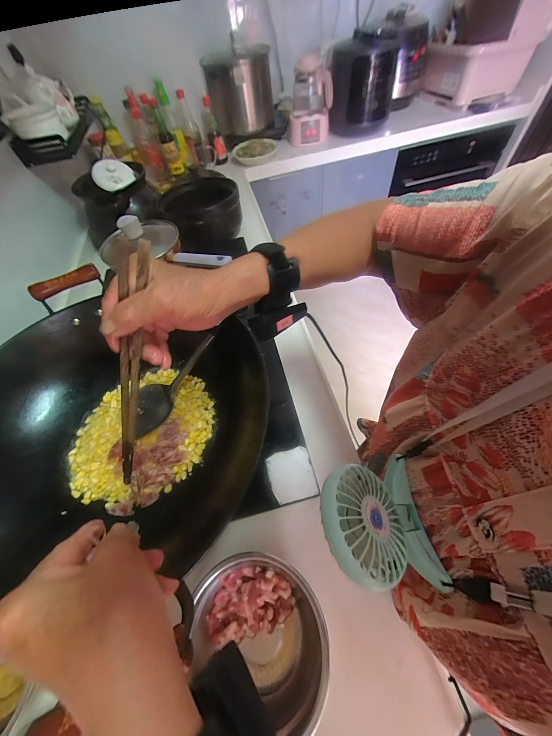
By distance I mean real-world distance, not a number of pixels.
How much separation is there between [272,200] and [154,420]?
1187mm

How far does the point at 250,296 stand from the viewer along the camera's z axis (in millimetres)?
250

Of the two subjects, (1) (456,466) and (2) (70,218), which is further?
(2) (70,218)

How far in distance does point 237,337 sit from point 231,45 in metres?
1.36

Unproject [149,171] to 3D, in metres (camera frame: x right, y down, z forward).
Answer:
(-0.534, -0.828, 1.093)

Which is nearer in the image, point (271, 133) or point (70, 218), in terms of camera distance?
point (70, 218)

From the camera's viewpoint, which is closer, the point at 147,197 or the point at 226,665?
the point at 226,665

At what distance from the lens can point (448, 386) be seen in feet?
0.64

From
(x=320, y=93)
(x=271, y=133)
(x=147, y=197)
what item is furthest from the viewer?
(x=271, y=133)

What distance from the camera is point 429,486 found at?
0.21 m

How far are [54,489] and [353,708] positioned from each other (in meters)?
0.48

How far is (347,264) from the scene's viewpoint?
0.914 ft

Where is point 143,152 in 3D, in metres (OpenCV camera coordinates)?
(-0.530, -0.864, 1.038)

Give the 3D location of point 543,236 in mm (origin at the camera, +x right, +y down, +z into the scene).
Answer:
(160, -79, 155)

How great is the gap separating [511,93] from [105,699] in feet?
5.91

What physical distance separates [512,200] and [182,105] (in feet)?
4.44

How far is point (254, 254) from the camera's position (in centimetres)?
25.0

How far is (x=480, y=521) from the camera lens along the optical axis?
6.42 inches

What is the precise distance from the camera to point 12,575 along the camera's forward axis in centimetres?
28.5

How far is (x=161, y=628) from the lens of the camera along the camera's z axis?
132mm

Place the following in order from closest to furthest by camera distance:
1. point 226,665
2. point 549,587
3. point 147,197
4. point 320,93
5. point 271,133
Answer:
point 549,587
point 226,665
point 147,197
point 320,93
point 271,133

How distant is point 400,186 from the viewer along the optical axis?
48.01 inches

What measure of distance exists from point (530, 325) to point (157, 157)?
4.492 ft
